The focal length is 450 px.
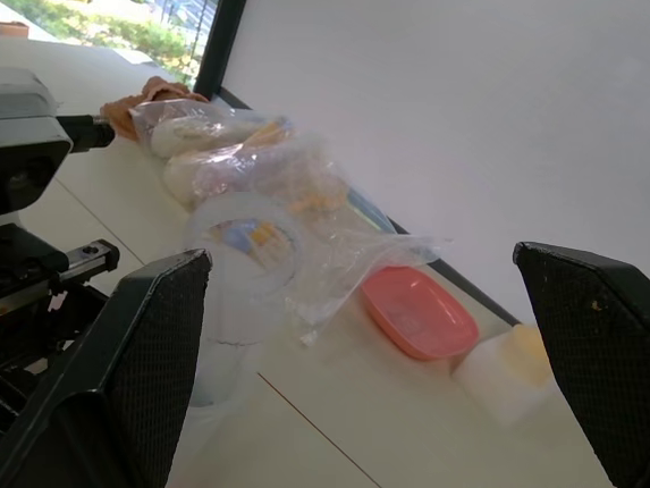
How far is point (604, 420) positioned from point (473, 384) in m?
0.46

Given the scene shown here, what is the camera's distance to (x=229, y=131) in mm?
616

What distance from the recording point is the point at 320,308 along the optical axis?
1.566 ft

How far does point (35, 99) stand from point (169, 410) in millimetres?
119

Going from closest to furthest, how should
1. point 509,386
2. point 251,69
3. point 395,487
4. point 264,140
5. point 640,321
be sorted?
point 640,321
point 395,487
point 509,386
point 264,140
point 251,69

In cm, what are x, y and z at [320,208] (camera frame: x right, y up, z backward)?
(-0.7, 4.9, -61.3)

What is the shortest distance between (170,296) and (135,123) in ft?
1.89

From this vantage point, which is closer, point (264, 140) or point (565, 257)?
point (565, 257)

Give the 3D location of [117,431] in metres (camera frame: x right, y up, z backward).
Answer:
(-0.029, -0.026, -0.060)

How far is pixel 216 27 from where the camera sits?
2.970 feet

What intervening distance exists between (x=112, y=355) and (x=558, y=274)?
0.257 ft

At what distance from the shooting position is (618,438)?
2.76 inches

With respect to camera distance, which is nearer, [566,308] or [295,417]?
[566,308]

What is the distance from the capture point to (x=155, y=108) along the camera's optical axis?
592 mm

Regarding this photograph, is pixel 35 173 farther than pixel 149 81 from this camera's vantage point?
No

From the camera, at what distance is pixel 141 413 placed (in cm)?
6.5

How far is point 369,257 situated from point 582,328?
0.45 meters

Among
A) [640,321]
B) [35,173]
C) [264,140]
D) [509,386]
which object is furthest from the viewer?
[264,140]

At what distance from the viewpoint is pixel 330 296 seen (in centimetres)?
48.9

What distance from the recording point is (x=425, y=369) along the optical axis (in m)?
0.50

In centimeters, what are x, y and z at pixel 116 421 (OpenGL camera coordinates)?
(-2.8, -2.4, -5.9)

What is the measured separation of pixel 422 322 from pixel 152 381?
50.9 cm

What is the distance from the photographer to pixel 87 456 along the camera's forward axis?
0.06 metres
